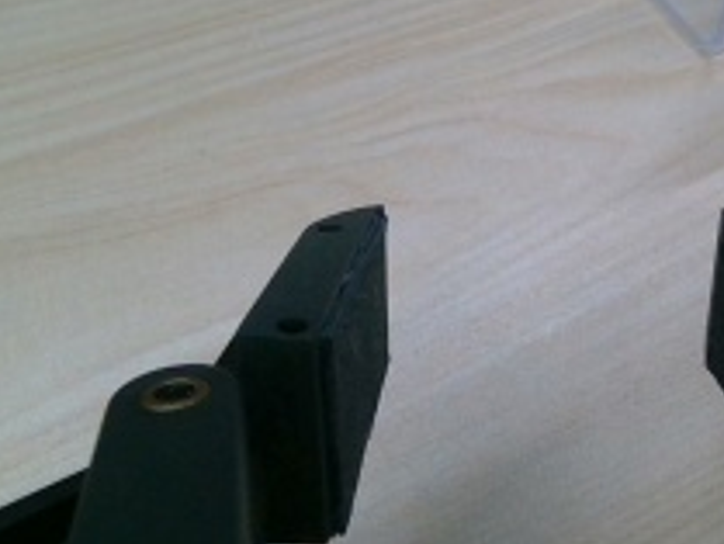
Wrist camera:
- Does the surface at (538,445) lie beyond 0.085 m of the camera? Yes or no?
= Yes.
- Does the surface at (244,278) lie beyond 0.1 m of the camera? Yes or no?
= Yes.
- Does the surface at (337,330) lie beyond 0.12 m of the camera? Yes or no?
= No.
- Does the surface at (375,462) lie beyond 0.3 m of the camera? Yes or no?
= No.
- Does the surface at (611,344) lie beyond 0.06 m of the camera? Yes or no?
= Yes.
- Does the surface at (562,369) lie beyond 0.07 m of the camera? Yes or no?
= Yes.
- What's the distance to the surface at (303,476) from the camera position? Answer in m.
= 0.082
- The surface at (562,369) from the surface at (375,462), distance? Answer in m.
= 0.040
